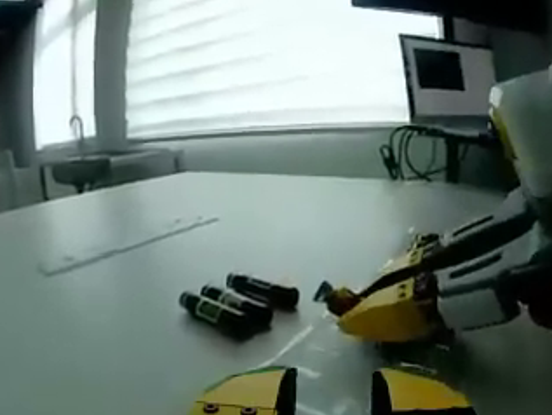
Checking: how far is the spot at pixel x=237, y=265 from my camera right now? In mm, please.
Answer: 452mm.
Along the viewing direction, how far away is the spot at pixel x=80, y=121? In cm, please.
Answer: 283.9cm.
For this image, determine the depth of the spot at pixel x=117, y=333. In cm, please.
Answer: 31.3cm.
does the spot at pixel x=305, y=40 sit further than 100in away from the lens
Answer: No.
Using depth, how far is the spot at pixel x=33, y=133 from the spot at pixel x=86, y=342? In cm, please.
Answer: 449.7cm.
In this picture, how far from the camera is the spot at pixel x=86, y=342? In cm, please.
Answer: 30.1cm.
